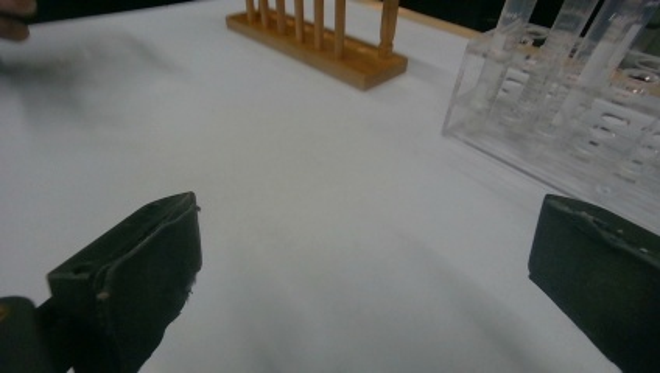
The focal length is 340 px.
Order pixel <301, 324> and pixel <389, 31> by distance to the camera: which is closest?
pixel <301, 324>
Tell me the distance between the camera and pixel <421, 348>. Use inches.
about 5.7 inches
which one is more distant pixel <52, 109> or pixel <41, 219>
pixel <52, 109>
Camera-to-pixel <487, 331> range? Use inches.
about 5.9 inches
Tell me how far into the scene pixel <600, 62> sits, measured from the camera. Use inches.
about 7.1 inches
